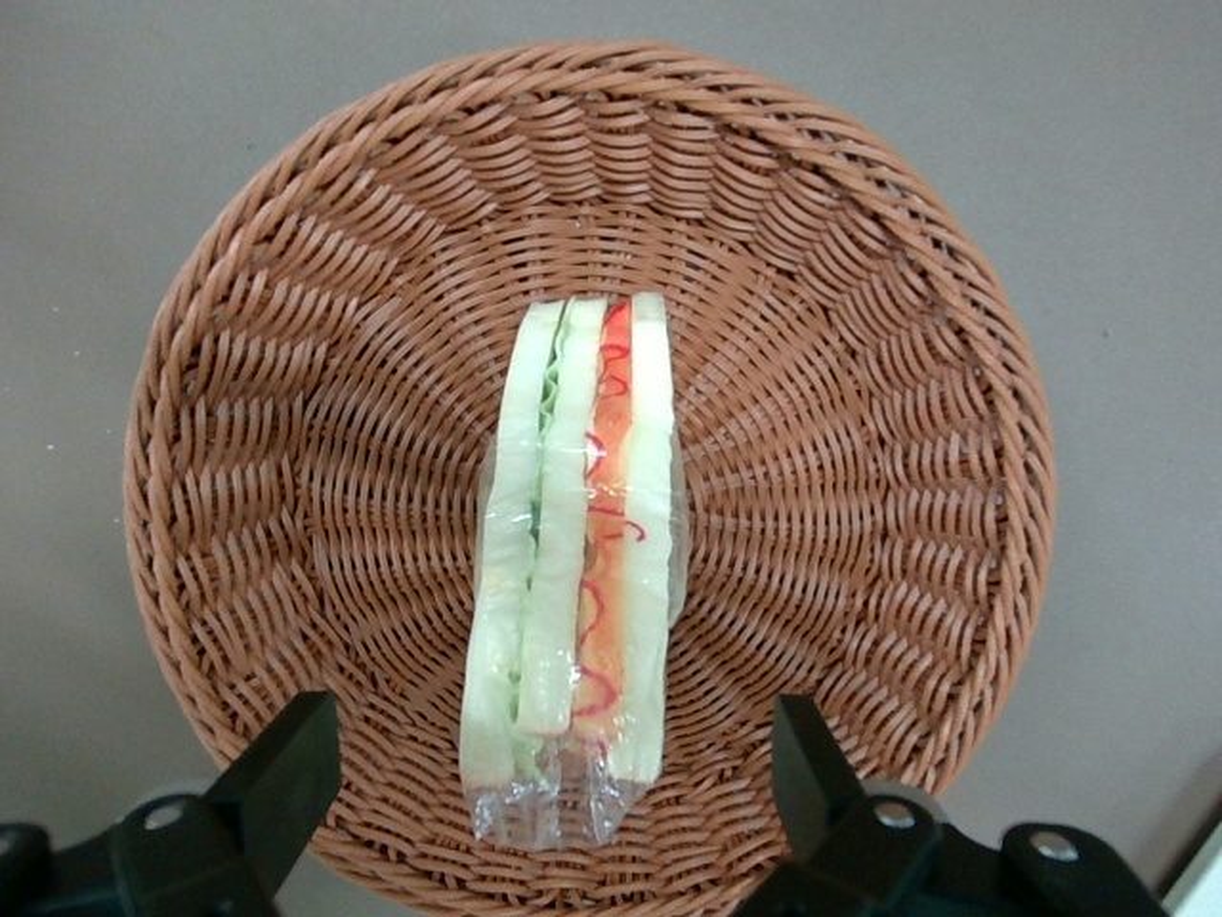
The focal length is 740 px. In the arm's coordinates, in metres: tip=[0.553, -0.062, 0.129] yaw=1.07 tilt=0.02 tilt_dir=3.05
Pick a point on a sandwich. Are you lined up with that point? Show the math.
Sandwich: at (573, 574)
Where the gripper would land: (562, 699)
Offset right in the image ≈ 0.002 m
Offset up in the image ≈ 0.023 m
Image right, in the arm's axes = (cos(yaw), sin(yaw)) = (cos(1.07), sin(1.07)) = (0.480, 0.877)
Image up, in the arm's axes = (-sin(yaw), cos(yaw)) = (-0.877, 0.480)
Move = offset right * image right + offset up * image up = 0.002 * (0.480, 0.877) + 0.023 * (-0.877, 0.480) = (-0.019, 0.013) m
Goal = tip + move = (0.553, -0.062) + (-0.019, 0.013) = (0.534, -0.049) m
Distance to move = sqrt((-0.019)^2 + 0.013^2) = 0.023 m
Lined up (within 0.02 m)? 0.023 >= 0.02, so no
